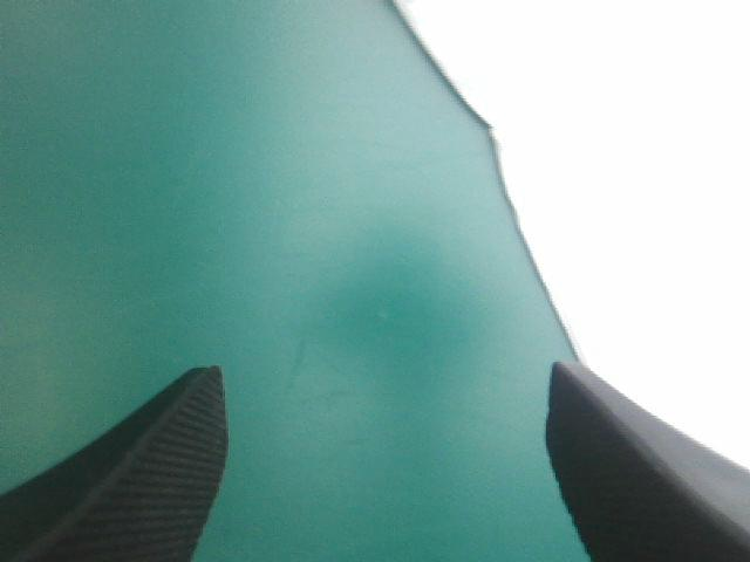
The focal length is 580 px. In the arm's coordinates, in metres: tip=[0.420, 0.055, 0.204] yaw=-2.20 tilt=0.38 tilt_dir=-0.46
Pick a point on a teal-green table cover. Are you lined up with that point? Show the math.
Teal-green table cover: at (234, 175)
Spot straight below the gripper: (394, 332)
Offset right in the picture: about -0.068 m
Offset up in the picture: about 0.065 m
Picture right, in the arm's axes = (cos(yaw), sin(yaw)) = (cos(-2.20), sin(-2.20)) = (-0.589, -0.808)
Picture up, in the arm's axes = (-sin(yaw), cos(yaw)) = (0.808, -0.589)
Move = offset right * picture right + offset up * picture up = -0.068 * (-0.589, -0.808) + 0.065 * (0.808, -0.589) = (0.093, 0.017) m
Goal = tip + move = (0.420, 0.055) + (0.093, 0.017) = (0.513, 0.072) m
Length of the move = sqrt(0.093^2 + 0.017^2) = 0.095 m
Lined up (within 0.02 m)? 0.095 >= 0.02, so no
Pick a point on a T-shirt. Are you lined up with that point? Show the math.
T-shirt: at (633, 175)
Spot straight below the gripper: (394, 332)
Offset right in the picture: about 0.096 m
Offset up in the picture: about 0.067 m
Picture right, in the arm's axes = (cos(yaw), sin(yaw)) = (cos(-2.20), sin(-2.20)) = (-0.589, -0.808)
Picture up, in the arm's axes = (-sin(yaw), cos(yaw)) = (0.808, -0.589)
Move = offset right * picture right + offset up * picture up = 0.096 * (-0.589, -0.808) + 0.067 * (0.808, -0.589) = (-0.002, -0.117) m
Goal = tip + move = (0.420, 0.055) + (-0.002, -0.117) = (0.418, -0.062) m
Length of the move = sqrt((-0.002)^2 + (-0.117)^2) = 0.117 m
Lined up (within 0.02 m)? 0.117 >= 0.02, so no
